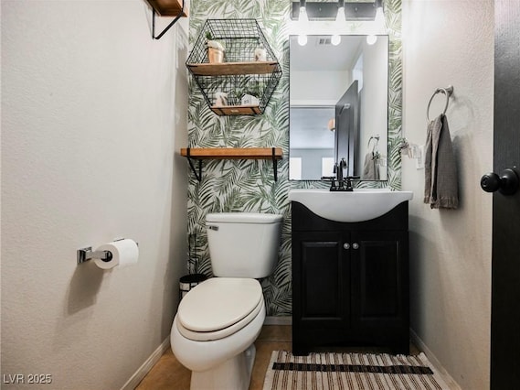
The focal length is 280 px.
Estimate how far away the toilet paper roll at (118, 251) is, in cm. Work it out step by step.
Edge pixels: (93, 261), (139, 251)
True size ≈ 17.0 cm
Apparent size = √((139 - 93)² + (261 - 251)²) = 47 px
Distance from the camera = focal length × true size / apparent size = 280 × 17.0 / 47 = 101.3 cm
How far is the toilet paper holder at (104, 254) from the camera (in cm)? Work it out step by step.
Edge pixels: (77, 260), (138, 244)
True size ≈ 22.8 cm
Apparent size = √((138 - 77)² + (260 - 244)²) = 63 px
Distance from the camera = focal length × true size / apparent size = 280 × 22.8 / 63 = 101.3 cm
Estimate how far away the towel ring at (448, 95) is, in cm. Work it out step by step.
Edge pixels: (441, 87), (428, 122)
True size ≈ 17.2 cm
Apparent size = √((441 - 428)² + (122 - 87)²) = 37 px
Distance from the camera = focal length × true size / apparent size = 280 × 17.2 / 37 = 130.2 cm
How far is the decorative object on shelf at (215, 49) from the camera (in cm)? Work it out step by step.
Edge pixels: (208, 31), (213, 63)
True size ≈ 21.0 cm
Apparent size = √((213 - 208)² + (63 - 31)²) = 32 px
Distance from the camera = focal length × true size / apparent size = 280 × 21.0 / 32 = 183.8 cm
